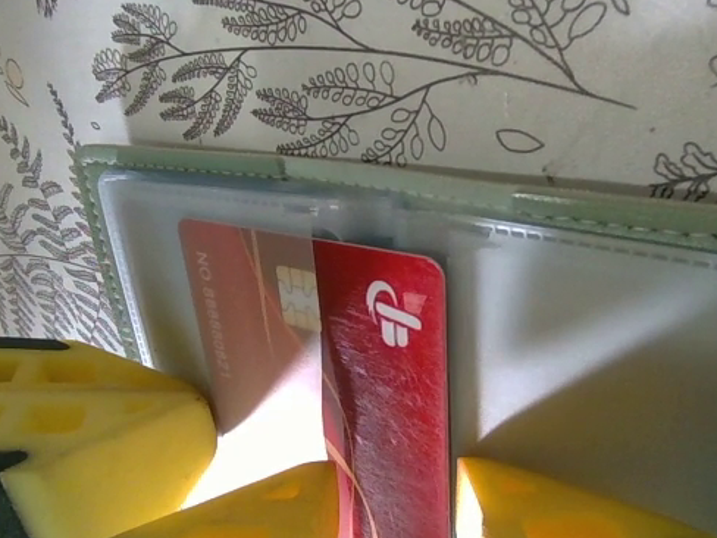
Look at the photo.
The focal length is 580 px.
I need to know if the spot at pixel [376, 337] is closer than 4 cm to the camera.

no

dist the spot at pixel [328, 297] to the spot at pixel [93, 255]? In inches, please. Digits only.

3.5

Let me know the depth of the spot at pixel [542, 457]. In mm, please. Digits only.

86

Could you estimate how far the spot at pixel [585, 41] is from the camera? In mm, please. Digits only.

67

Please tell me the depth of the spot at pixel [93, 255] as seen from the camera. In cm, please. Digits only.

15.6

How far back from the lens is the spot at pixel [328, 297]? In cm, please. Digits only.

9.7

